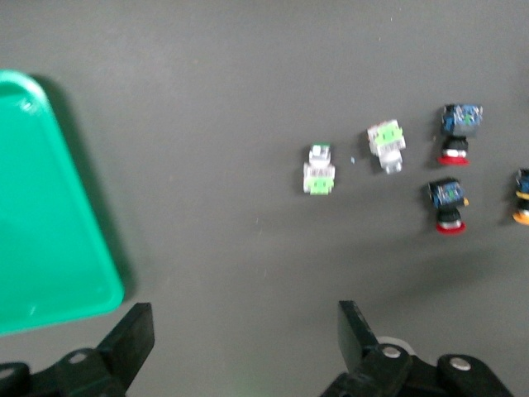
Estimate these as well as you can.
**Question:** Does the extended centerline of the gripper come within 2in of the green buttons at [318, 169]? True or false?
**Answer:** False.

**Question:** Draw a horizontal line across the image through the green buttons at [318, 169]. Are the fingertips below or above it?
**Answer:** In the image, the fingertips are below the green buttons at [318, 169].

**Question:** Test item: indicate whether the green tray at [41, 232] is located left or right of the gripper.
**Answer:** To grasp the green tray at [41, 232], the jaws have to slide left.

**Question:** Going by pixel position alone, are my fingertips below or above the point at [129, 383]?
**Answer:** In the frame, the fingertips are above the point at [129, 383].

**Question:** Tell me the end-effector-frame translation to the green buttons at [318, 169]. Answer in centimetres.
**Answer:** The TCP reaches the green buttons at [318, 169] after a tool-frame translation of 7.7cm right, 8.2cm up and 25.9cm forward.

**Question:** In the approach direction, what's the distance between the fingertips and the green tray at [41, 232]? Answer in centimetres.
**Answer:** The gripper's remaining advance to be level with the green tray at [41, 232] is 27.9cm.

